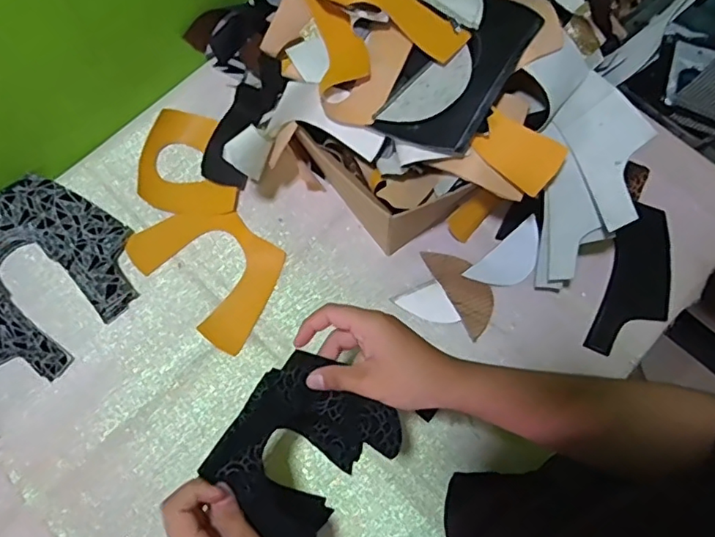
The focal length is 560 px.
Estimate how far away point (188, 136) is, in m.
0.626
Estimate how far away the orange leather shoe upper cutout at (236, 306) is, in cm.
60.5
